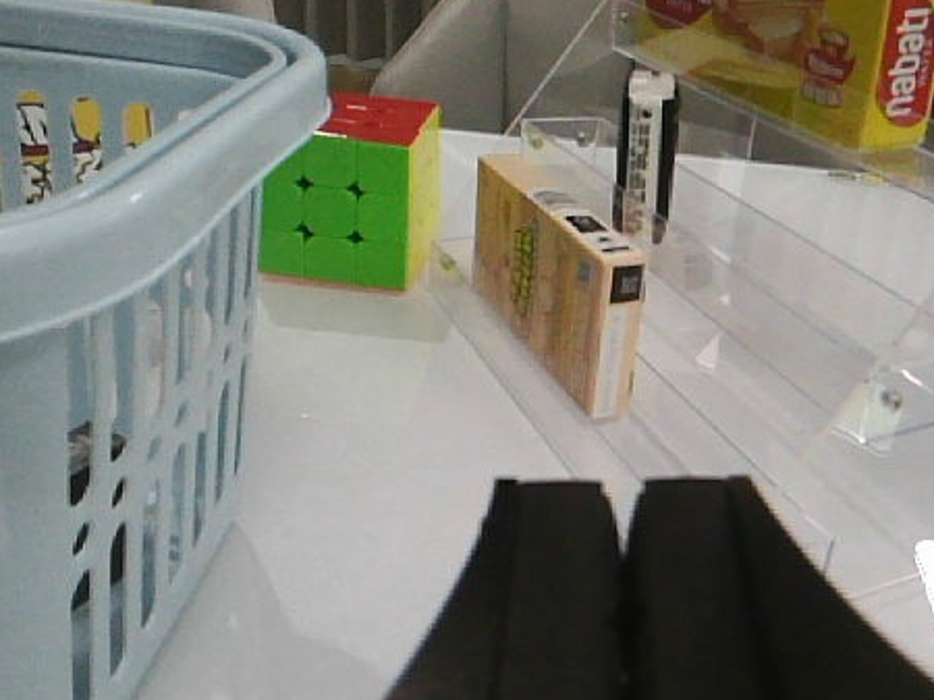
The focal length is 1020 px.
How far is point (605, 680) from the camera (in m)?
0.081
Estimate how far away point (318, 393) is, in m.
0.495
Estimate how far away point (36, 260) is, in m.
0.187
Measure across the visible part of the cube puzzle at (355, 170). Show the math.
Actual span: about 11.9 cm
Edge pixels: (343, 284), (364, 94)
Span in pixels = sqrt((364 - 343)^2 + (284 - 94)^2) = 191 px
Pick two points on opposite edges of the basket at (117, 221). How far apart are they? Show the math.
Actual span: about 22.7 cm
Edge pixels: (139, 3), (139, 686)
Span in pixels = 686 - 3 = 683 px
